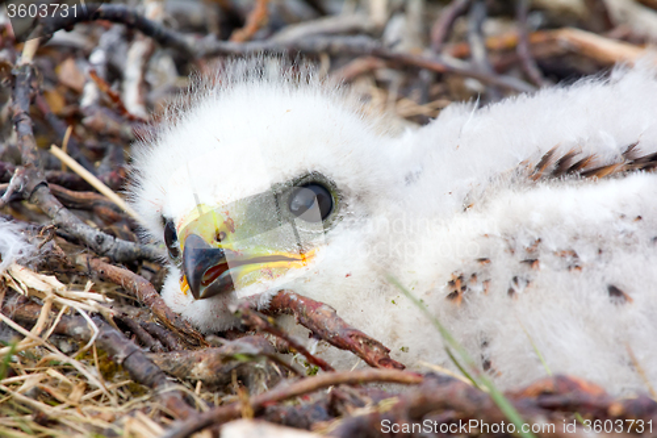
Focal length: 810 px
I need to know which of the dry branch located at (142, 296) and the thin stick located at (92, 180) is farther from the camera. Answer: The thin stick
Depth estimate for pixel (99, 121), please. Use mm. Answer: 333 millimetres
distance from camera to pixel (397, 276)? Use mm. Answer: 246 millimetres
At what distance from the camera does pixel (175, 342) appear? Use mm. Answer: 252 millimetres
